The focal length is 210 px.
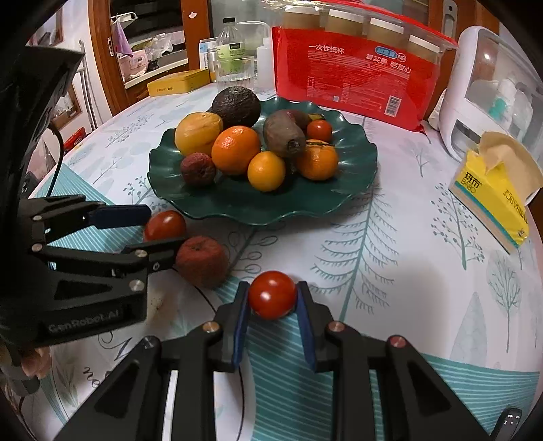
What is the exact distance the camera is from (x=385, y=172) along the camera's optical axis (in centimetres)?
20.1

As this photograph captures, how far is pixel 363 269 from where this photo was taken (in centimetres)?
13.6

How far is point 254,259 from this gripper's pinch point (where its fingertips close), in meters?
0.026

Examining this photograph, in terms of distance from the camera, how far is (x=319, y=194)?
0.533 feet

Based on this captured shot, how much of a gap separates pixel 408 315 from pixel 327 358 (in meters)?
0.091

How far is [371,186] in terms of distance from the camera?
187 mm

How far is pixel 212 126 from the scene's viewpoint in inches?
6.93

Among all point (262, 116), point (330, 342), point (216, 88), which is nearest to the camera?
point (330, 342)

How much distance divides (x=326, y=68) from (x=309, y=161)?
225mm

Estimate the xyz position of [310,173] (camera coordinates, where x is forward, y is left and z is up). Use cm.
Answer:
(16.7, -3.2, 5.1)

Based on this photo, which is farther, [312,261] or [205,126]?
[205,126]

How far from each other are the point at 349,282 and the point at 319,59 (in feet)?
1.056

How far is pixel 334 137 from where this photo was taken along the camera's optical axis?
21.9cm

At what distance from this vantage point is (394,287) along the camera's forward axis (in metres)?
0.127

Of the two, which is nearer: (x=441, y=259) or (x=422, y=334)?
(x=422, y=334)

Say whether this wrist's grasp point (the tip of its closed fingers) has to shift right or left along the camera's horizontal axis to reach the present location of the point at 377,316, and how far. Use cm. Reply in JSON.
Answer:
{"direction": "right", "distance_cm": 6.8}

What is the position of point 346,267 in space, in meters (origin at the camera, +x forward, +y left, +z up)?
(0.138, -0.052, -0.024)

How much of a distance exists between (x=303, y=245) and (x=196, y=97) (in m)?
0.431

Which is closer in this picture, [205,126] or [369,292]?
[369,292]

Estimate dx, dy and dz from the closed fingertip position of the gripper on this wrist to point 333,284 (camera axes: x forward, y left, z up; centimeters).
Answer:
(0.2, -3.9, 0.3)

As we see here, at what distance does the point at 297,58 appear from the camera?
243mm

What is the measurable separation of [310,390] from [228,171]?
17.0 cm

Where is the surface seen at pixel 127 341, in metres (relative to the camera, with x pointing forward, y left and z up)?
(0.103, 0.100, -0.075)

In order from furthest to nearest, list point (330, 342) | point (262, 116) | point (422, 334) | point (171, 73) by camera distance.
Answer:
point (171, 73), point (262, 116), point (422, 334), point (330, 342)

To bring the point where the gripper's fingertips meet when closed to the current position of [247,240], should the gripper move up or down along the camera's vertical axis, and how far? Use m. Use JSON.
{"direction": "up", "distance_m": 0.032}

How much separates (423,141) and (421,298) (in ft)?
0.964

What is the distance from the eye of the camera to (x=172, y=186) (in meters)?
0.164
